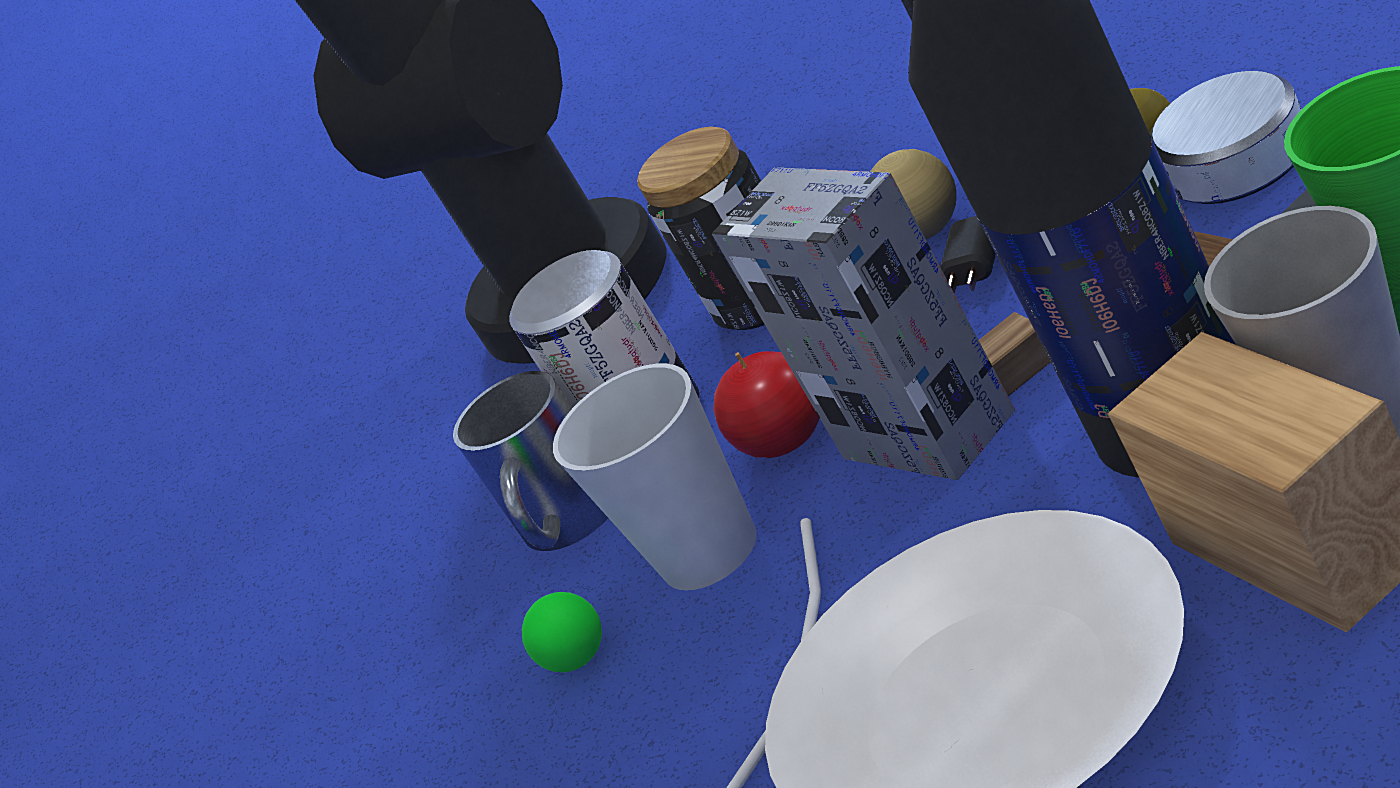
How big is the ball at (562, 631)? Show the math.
True span: about 4.2 cm
Edge pixels: (562, 592), (562, 671)
Apparent span = 671 - 592 = 79 px
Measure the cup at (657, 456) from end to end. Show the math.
True span: about 12.2 cm
Edge pixels: (596, 388), (747, 556)
Apparent span = sqrt((747 - 596)^2 + (556 - 388)^2) = 226 px
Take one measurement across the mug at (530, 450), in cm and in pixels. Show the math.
True span: about 10.5 cm
Edge pixels: (489, 388), (587, 535)
Apparent span = sqrt((587 - 489)^2 + (535 - 388)^2) = 177 px
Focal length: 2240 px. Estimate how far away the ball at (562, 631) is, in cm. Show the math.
Depth = focal length * true span / apparent span = 2240 * 4.2 / 79 = 119.1 cm
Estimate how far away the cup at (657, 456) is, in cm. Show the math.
Depth = focal length * true span / apparent span = 2240 * 12.2 / 226 = 120.9 cm
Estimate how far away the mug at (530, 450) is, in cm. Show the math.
Depth = focal length * true span / apparent span = 2240 * 10.5 / 177 = 132.9 cm
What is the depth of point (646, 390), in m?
1.212
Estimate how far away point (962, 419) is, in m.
1.168
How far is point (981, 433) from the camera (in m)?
1.178
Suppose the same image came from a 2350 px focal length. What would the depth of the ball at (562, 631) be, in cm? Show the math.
Depth = focal length * true span / apparent span = 2350 * 4.2 / 79 = 124.9 cm
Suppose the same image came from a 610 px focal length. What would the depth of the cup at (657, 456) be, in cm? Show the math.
Depth = focal length * true span / apparent span = 610 * 12.2 / 226 = 32.9 cm
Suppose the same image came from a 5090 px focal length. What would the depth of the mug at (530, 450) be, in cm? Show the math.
Depth = focal length * true span / apparent span = 5090 * 10.5 / 177 = 301.9 cm
